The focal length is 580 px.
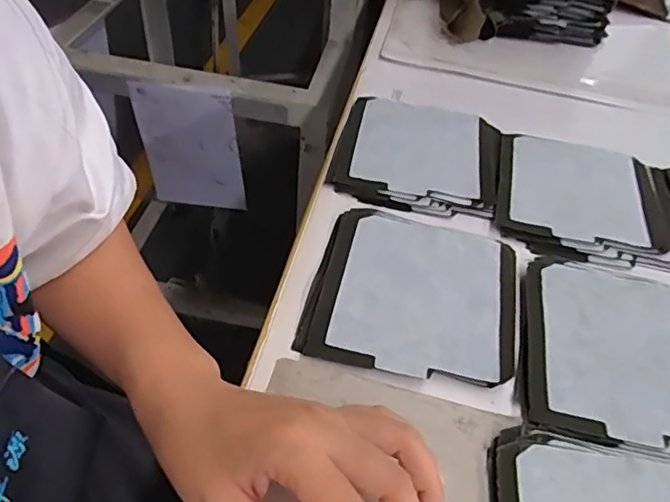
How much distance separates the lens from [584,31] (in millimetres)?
667

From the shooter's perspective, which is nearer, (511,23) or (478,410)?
(478,410)

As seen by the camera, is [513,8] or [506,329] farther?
[513,8]

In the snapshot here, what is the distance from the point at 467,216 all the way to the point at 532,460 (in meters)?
0.202

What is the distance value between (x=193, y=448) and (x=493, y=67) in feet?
1.674

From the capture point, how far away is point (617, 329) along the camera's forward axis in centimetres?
38.3

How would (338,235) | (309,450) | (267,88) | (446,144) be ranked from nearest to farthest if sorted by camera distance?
(309,450)
(338,235)
(446,144)
(267,88)

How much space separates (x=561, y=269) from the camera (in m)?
0.420

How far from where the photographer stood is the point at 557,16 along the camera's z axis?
2.138ft

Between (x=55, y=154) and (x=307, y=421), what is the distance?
17.4 cm

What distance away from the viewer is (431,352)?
1.168ft

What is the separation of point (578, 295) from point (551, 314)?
30 millimetres

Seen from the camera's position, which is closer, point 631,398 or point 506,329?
point 631,398

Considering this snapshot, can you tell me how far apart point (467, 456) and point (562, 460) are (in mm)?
50

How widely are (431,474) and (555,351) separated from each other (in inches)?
5.80

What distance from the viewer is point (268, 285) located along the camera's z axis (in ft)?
3.842

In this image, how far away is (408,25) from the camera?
67.2cm

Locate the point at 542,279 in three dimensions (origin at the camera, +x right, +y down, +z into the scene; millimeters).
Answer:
(148, 20, 413)

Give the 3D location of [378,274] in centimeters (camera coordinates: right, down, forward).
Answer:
(3.0, 1.6, 40.2)

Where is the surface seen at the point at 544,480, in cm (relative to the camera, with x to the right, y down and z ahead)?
(11.0, 12.1, 30.4)

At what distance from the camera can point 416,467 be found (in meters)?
0.267

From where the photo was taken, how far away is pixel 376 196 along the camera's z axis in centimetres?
45.6

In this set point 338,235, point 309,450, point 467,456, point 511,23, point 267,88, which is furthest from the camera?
point 267,88
